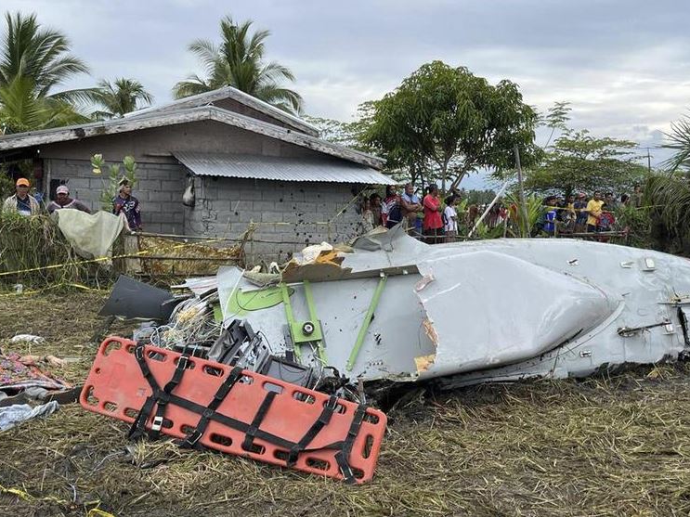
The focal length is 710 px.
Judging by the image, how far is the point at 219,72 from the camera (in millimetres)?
32856

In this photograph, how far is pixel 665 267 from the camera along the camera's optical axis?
6.43 metres

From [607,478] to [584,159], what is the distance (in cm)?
2781

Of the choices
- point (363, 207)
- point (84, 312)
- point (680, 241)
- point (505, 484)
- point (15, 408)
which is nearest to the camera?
point (505, 484)

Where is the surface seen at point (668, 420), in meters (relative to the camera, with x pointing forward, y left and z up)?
(4.96, -2.29, -1.14)

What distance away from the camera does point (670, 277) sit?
20.9ft

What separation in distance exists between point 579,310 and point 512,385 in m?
0.79

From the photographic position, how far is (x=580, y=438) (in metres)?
4.63

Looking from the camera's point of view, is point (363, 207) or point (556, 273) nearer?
point (556, 273)

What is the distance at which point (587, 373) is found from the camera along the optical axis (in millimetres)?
5769

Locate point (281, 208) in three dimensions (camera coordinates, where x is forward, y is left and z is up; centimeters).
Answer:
(1471, 131, 104)

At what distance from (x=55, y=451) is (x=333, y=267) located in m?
2.43

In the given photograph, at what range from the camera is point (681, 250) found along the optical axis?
11.6m

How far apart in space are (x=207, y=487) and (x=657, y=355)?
412 centimetres

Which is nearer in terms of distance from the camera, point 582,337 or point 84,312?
point 582,337

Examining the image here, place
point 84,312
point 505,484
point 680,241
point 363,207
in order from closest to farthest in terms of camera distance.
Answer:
point 505,484 < point 84,312 < point 680,241 < point 363,207

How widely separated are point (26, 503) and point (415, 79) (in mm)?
17067

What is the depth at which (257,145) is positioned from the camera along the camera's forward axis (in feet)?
51.3

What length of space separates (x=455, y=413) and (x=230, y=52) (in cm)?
3046

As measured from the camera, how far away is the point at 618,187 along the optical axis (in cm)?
2944

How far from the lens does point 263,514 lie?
3.60 m

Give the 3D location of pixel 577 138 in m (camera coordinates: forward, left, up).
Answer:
(30.84, -10.18, 5.25)

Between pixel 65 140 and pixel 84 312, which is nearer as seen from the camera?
pixel 84 312
